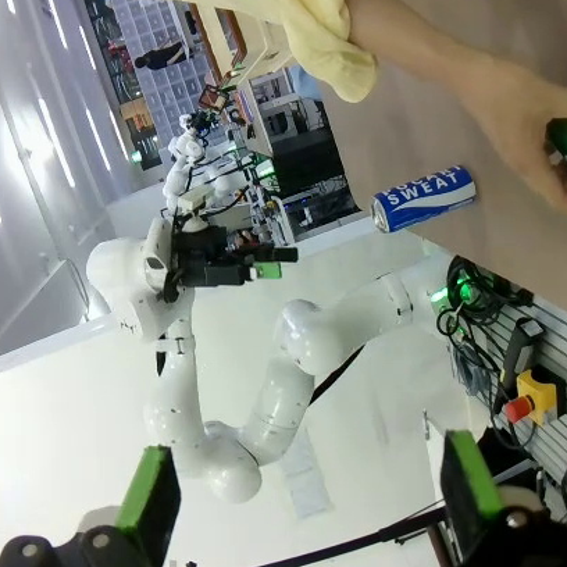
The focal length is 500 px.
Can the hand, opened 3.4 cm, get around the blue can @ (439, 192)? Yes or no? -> no
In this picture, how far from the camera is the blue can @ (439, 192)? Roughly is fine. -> 59 cm
